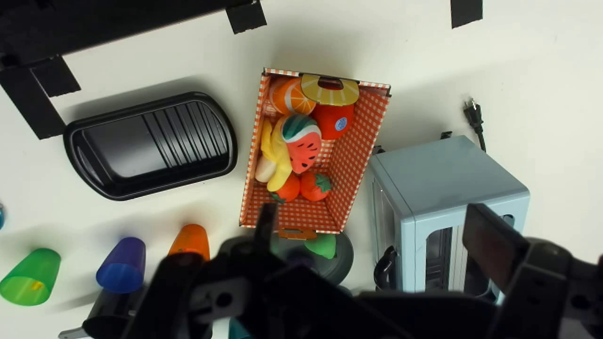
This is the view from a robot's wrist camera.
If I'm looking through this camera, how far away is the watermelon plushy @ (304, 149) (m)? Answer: 0.480
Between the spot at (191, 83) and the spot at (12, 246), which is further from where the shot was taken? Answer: spot at (12, 246)
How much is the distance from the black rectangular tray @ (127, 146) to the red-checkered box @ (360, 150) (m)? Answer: 0.379
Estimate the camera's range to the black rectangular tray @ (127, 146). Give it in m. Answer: 0.570
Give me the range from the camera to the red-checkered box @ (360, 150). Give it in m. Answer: 0.538
